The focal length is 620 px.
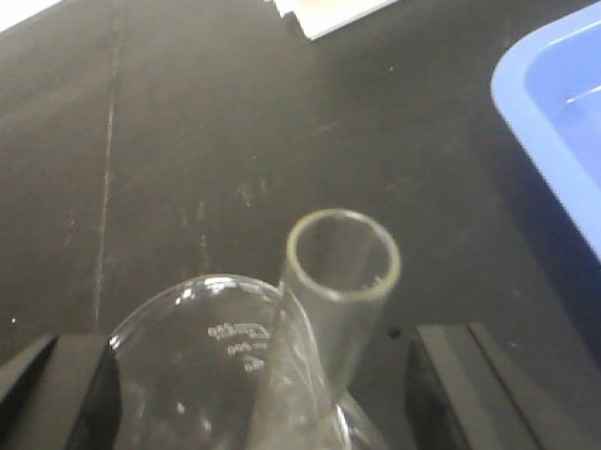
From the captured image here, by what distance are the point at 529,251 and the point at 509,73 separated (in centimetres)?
8.1

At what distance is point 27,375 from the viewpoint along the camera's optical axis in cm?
9.3

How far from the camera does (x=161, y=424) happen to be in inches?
7.49

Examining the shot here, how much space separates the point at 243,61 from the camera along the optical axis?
0.435 m

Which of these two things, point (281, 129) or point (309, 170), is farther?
point (281, 129)

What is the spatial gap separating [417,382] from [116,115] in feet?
1.319

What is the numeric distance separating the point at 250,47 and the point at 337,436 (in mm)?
328

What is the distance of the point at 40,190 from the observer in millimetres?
439

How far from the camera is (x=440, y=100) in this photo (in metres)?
0.335

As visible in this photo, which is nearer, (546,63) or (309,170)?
(546,63)

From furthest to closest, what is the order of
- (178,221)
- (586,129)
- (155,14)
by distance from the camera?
1. (155,14)
2. (178,221)
3. (586,129)

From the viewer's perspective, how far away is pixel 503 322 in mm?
250

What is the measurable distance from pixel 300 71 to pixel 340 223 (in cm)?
30.5

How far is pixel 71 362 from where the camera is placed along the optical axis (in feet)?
0.319

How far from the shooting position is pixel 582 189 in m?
0.237

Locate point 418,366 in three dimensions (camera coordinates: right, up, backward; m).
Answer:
(0.019, -0.023, -0.105)

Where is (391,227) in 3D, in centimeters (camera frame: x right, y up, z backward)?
(4.3, -0.1, -29.6)

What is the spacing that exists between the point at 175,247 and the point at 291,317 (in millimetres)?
249

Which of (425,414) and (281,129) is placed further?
(281,129)

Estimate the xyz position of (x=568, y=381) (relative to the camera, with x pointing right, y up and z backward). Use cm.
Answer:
(9.4, -5.5, -22.9)

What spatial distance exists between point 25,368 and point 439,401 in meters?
0.062

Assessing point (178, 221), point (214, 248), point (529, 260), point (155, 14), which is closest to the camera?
point (529, 260)

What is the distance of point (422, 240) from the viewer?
11.29 inches
